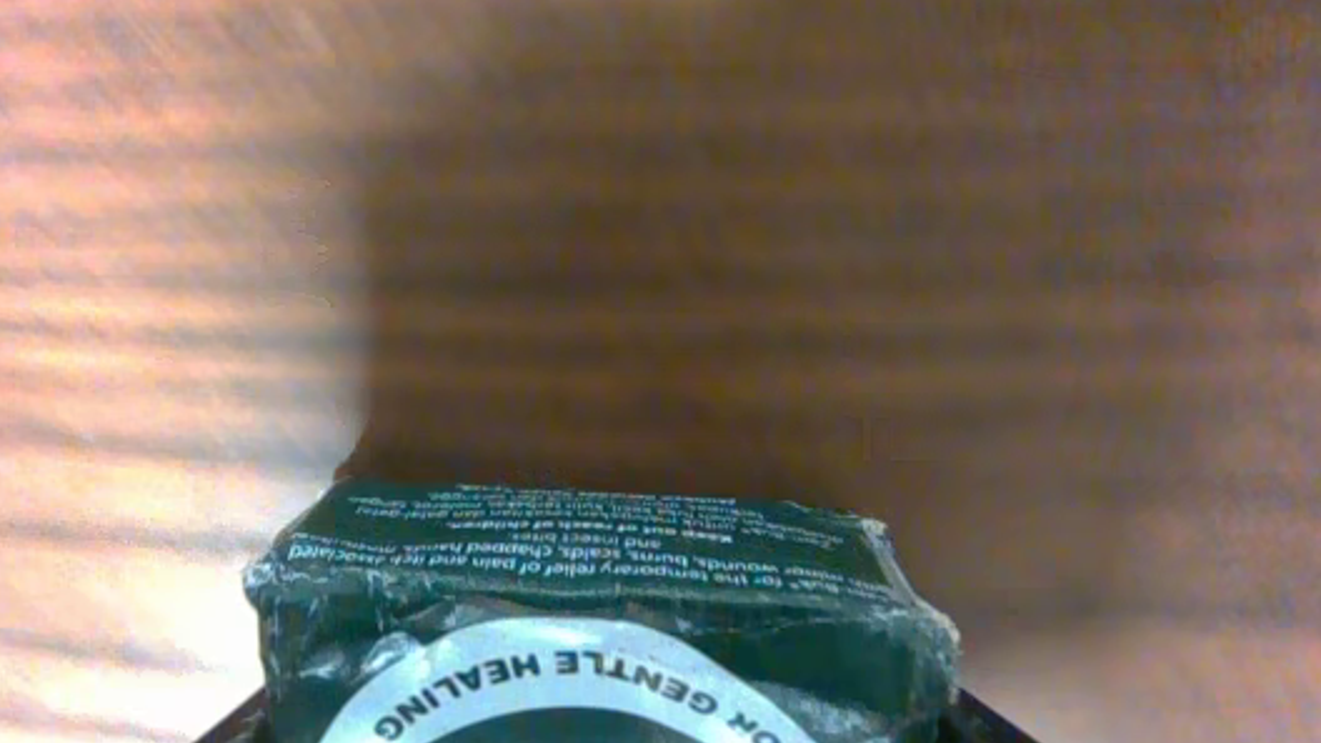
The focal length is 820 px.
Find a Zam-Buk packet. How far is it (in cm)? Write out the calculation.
Location: (611, 686)
Edges: (268, 684), (954, 684)
Size in the image = 954 - 268 = 686 px
Real size ≈ 6.1 cm
Depth = focal length * real size / size in the image = 820 * 6.1 / 686 = 7.3 cm
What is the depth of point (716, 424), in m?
0.089
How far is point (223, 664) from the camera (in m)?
0.102
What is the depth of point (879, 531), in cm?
8.8
